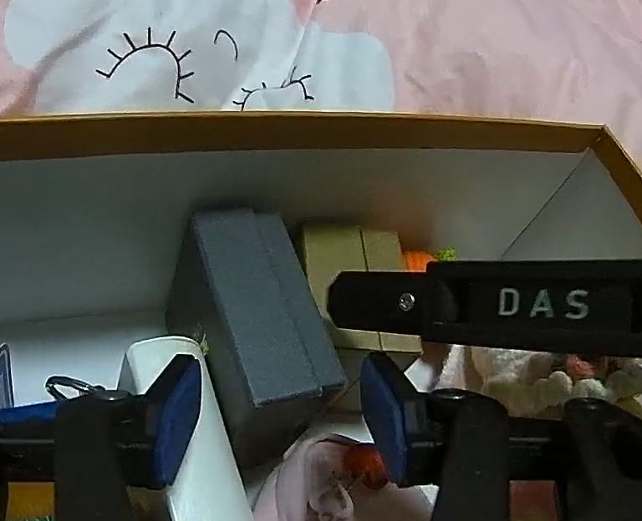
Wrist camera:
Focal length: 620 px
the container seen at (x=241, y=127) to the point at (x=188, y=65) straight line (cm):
15.1
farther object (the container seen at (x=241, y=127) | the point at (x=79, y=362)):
point at (x=79, y=362)
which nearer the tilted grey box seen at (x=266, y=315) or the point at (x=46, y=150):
point at (x=46, y=150)
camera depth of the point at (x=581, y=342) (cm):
12.0
